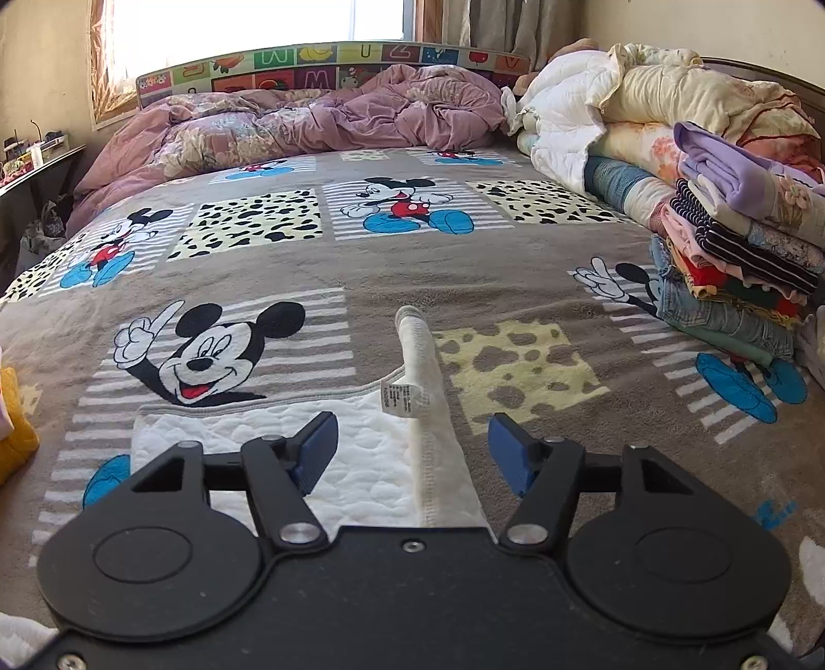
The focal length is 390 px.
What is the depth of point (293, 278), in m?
0.458
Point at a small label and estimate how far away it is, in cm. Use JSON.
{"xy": [399, 399], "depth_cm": 21.1}
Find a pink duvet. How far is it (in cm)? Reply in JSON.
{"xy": [436, 105], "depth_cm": 116.9}
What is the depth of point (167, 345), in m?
0.358
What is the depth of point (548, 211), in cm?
69.7
